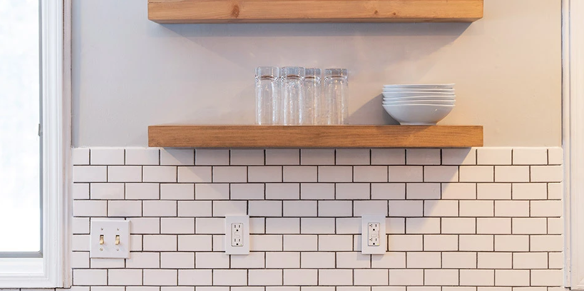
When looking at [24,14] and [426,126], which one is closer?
[426,126]

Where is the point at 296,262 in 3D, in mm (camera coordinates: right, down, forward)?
(16, 352, 1728)

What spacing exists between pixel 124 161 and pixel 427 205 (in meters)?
0.93

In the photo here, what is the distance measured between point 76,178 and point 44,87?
291 millimetres

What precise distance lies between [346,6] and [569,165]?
0.82m

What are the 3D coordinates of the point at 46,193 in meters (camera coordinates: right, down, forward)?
(-0.74, 0.15, 1.76)

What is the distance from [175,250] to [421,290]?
2.46ft

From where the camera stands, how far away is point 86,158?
69.1 inches

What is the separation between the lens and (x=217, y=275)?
1.74 m

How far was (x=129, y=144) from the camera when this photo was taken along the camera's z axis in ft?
5.77

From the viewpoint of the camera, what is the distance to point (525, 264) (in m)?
1.69

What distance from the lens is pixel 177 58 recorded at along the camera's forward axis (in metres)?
1.74

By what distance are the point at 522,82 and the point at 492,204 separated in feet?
1.24

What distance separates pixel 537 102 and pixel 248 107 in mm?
872

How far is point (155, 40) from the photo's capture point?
1.75m

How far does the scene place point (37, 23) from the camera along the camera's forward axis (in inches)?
74.6

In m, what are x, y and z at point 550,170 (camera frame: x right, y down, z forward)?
(0.77, 0.08, 1.68)

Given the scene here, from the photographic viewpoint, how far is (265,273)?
68.3 inches

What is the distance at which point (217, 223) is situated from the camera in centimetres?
174
